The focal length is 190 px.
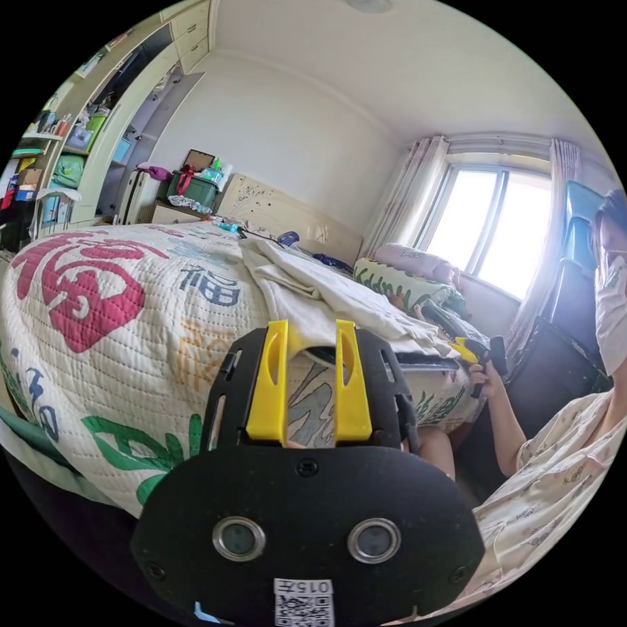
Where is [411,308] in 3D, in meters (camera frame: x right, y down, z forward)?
(0.968, -0.059, 1.749)

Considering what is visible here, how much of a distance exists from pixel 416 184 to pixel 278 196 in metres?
2.652

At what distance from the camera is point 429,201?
2.913m

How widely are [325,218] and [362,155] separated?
5.604 feet

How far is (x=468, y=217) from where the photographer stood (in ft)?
7.984

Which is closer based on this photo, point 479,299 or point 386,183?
point 479,299

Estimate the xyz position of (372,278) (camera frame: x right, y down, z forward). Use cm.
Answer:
(74.6, -45.4, 235.4)

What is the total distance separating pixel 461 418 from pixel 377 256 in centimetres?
237.7

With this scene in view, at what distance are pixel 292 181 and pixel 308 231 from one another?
3.430 feet

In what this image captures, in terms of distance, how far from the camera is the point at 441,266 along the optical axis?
182.9cm

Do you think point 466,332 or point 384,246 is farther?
point 384,246

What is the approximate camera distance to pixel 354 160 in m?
3.239

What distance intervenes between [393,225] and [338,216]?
1168 mm

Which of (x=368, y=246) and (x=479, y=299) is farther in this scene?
(x=368, y=246)

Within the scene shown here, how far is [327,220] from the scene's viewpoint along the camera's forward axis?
3.697 metres

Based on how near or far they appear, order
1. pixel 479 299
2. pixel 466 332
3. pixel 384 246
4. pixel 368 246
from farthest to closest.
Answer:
pixel 368 246
pixel 384 246
pixel 479 299
pixel 466 332

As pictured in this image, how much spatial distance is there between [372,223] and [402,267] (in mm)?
2105

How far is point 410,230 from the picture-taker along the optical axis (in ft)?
10.088

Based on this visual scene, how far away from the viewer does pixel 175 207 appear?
6.535 ft

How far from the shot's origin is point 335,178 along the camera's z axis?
10.961 ft

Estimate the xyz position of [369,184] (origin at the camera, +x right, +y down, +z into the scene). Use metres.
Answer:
(1.220, -2.817, 3.556)

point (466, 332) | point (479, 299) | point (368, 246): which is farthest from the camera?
point (368, 246)

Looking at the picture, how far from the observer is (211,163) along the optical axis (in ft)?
7.848
